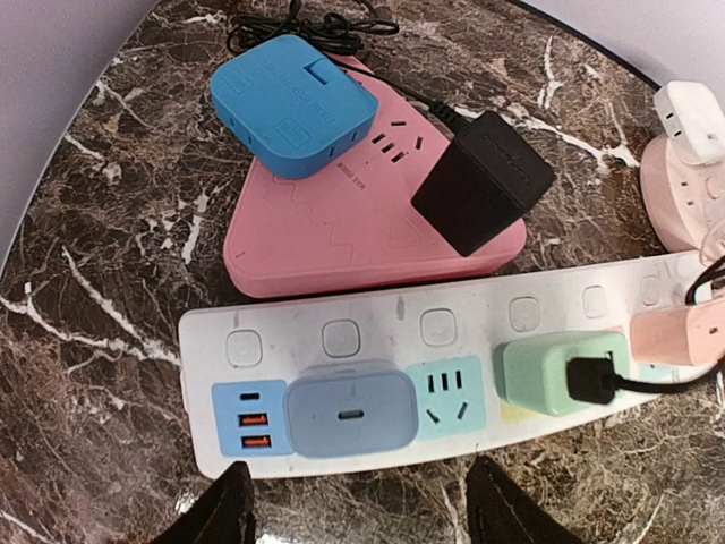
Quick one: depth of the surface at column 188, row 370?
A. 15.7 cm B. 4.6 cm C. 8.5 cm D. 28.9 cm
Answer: A.
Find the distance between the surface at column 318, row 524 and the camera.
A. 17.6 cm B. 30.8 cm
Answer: A.
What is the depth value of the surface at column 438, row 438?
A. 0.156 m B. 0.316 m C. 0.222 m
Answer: A.
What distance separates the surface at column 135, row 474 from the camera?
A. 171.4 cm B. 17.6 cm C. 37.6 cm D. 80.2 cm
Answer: B.
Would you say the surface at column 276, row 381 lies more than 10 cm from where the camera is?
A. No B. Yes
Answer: B.
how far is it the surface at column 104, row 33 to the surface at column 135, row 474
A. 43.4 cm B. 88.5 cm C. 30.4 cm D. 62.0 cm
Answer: C.
